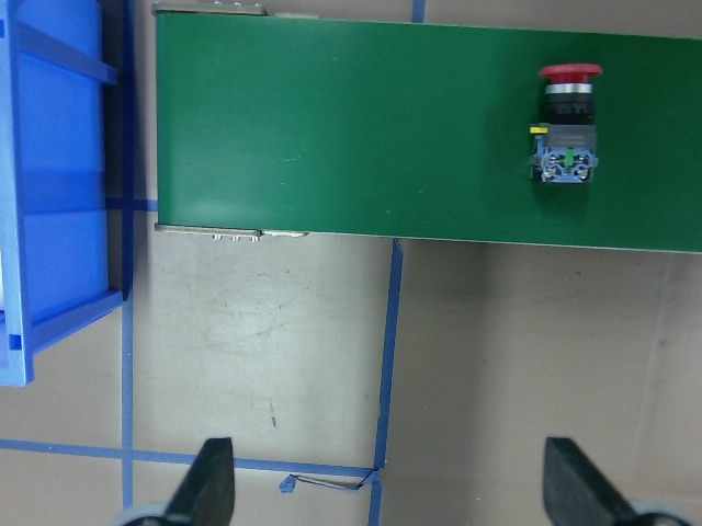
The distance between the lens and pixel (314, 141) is 0.369 m.
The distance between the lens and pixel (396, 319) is 0.461 m.
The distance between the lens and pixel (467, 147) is 0.369 m.
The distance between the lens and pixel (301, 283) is 0.458 m.
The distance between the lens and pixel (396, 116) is 0.366 m.
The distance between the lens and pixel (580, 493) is 0.121 m.
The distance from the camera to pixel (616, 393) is 0.470 m.
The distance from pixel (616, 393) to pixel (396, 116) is 0.327 m.
